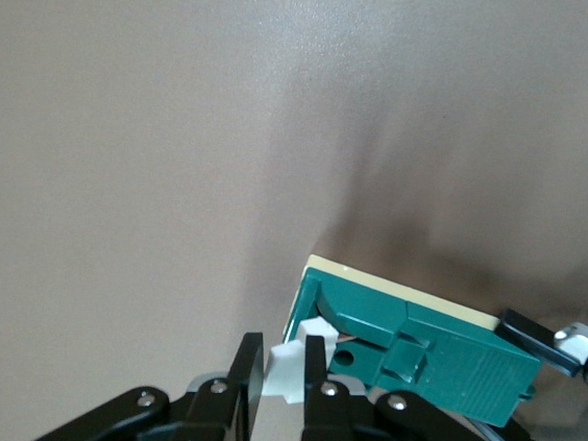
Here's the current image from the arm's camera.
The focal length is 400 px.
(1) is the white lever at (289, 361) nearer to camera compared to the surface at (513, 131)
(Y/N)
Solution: Y.
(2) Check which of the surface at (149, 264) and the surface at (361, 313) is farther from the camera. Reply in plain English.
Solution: It's the surface at (149, 264).
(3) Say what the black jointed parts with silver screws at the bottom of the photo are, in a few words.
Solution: robot gripper fingers
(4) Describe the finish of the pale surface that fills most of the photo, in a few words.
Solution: plain and slightly glossy, with soft reflections
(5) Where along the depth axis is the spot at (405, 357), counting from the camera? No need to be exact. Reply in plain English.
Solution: Estimated at 19 centimeters.
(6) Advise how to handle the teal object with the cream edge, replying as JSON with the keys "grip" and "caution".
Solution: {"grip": "hold it firmly by its solid teal body", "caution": "avoid straining the white part that sticks out"}
